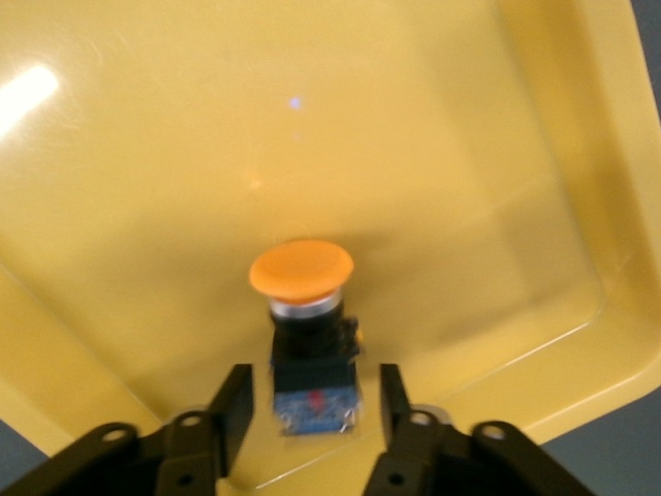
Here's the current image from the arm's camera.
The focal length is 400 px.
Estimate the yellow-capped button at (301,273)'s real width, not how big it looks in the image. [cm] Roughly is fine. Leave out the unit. 4
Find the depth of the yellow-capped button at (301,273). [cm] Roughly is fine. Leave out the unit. 15
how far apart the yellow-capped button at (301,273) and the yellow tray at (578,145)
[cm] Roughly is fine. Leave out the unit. 12
